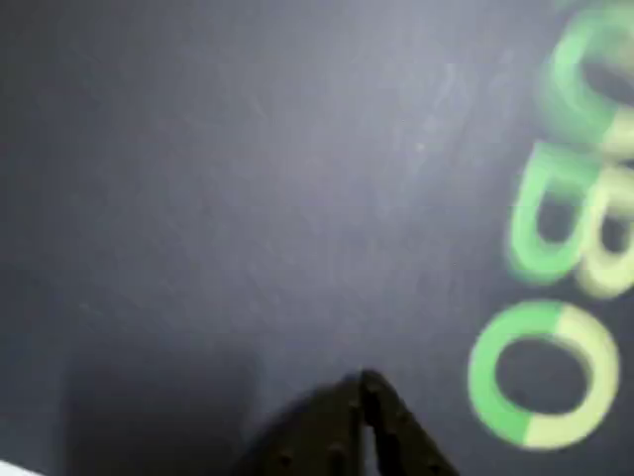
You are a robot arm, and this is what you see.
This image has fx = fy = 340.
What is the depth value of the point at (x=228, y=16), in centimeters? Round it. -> 10 cm
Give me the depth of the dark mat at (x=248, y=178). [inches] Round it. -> 4 in
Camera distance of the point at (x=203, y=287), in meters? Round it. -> 0.10 m
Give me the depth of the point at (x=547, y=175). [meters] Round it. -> 0.10 m
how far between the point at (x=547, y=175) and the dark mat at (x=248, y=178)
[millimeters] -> 86 mm
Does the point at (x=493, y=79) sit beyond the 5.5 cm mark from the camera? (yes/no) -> Yes
